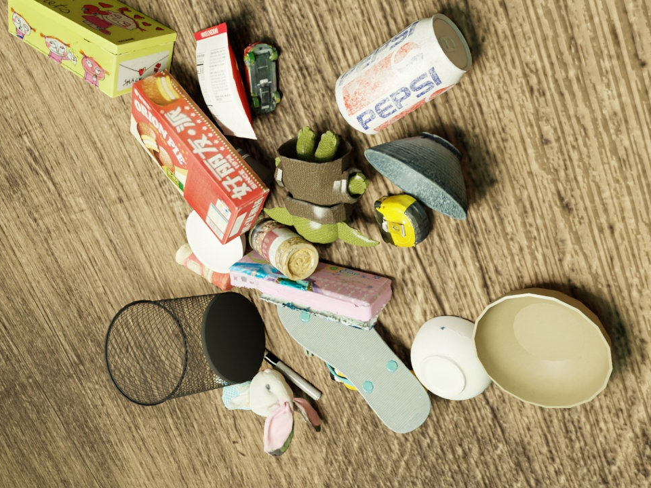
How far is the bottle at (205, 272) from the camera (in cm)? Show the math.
Edge pixels: (177, 250), (231, 289)
Physical size ~ 10.9 cm
Size in the image = sqrt((231 - 177)**2 + (289 - 250)**2) = 67 px
Focal length ~ 620 px
Distance from the camera = focal length * physical size / size in the image = 620 * 10.9 / 67 = 100.9 cm
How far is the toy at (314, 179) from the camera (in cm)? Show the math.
Edge pixels: (326, 131), (325, 243)
Physical size ~ 14.5 cm
Size in the image = sqrt((326 - 325)**2 + (243 - 131)**2) = 112 px
Distance from the camera = focal length * physical size / size in the image = 620 * 14.5 / 112 = 80.3 cm
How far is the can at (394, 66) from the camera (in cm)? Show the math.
Edge pixels: (340, 113), (463, 35)
Physical size ~ 15.9 cm
Size in the image = sqrt((463 - 340)**2 + (113 - 35)**2) = 146 px
Distance from the camera = focal length * physical size / size in the image = 620 * 15.9 / 146 = 67.5 cm
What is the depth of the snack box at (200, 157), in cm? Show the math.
Edge pixels: (134, 82), (253, 226)
Physical size ~ 26.3 cm
Size in the image = sqrt((253 - 134)**2 + (226 - 82)**2) = 187 px
Distance from the camera = focal length * physical size / size in the image = 620 * 26.3 / 187 = 87.2 cm
